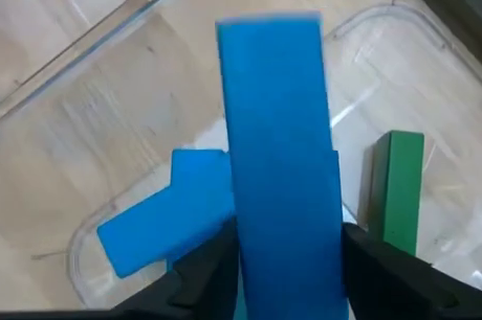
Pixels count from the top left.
Question: If the long blue block at 278,169 should be pushed toward the green block at 398,190, do the fingers go on its left or right side in the camera image?
Answer: Left.

Question: First claim: the green block at 398,190 is nearer the camera than the long blue block at 278,169. Second claim: the long blue block at 278,169 is nearer the camera than the green block at 398,190. Which is true, the second claim or the first claim?
Answer: The second claim.

Question: To move the view from the long blue block at 278,169 over to the green block at 398,190, should the frame pan right or left?
Answer: Right.

Question: If a torch held at the camera lights two identical objects, which ends up lit more weakly, the long blue block at 278,169 or the green block at 398,190?
Answer: The green block.

